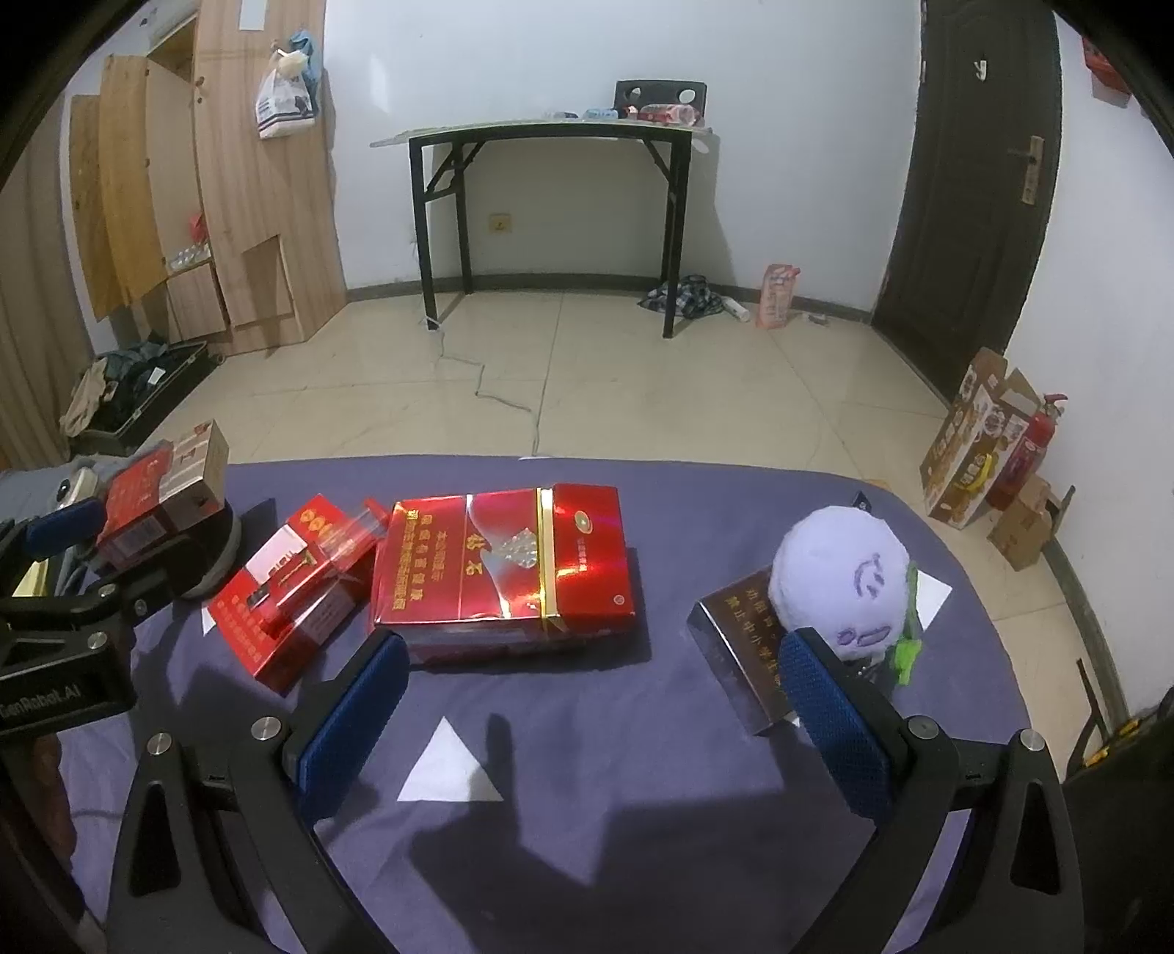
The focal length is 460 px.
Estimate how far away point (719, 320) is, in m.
1.746
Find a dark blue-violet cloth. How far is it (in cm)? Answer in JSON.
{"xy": [646, 826], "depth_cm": 14.6}
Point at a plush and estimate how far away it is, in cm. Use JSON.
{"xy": [841, 568], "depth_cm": 14.1}
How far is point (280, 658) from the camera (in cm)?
17.5
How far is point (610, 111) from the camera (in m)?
1.014
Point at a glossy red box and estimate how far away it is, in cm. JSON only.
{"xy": [507, 571], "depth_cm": 16.5}
